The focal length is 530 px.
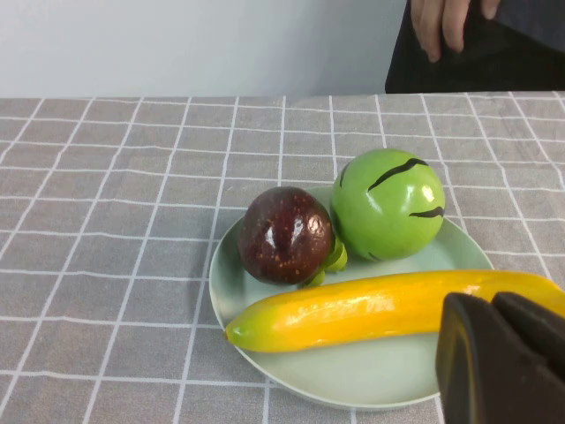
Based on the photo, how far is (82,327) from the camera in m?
0.348

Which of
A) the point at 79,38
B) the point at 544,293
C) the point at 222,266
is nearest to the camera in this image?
the point at 544,293

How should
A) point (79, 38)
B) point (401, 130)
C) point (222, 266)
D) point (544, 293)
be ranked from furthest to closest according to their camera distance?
1. point (79, 38)
2. point (401, 130)
3. point (222, 266)
4. point (544, 293)

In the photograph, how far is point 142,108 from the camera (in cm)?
55.5

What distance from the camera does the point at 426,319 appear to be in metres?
0.329

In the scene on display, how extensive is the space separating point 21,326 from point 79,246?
7.6 centimetres

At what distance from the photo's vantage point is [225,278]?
0.369 m

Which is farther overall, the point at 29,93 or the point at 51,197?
the point at 29,93

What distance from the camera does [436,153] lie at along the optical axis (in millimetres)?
506

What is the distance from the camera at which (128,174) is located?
47.1 cm

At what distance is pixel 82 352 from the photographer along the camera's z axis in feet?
1.096

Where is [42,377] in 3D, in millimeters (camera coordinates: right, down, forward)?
(-140, 91, 320)

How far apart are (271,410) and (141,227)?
0.184m

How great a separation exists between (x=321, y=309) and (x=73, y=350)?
15.6 centimetres

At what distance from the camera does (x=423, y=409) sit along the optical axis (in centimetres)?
30.9

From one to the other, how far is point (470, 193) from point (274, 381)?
0.257m

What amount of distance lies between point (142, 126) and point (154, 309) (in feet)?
0.768

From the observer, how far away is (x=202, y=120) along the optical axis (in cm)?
54.0

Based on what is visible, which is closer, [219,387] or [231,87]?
[219,387]

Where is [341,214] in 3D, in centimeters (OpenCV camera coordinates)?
(4.2, -0.7, 36.4)

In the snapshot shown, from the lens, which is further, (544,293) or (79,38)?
(79,38)

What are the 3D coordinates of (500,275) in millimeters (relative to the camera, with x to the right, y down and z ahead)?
(132, 31, 322)

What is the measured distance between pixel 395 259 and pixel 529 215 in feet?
0.466
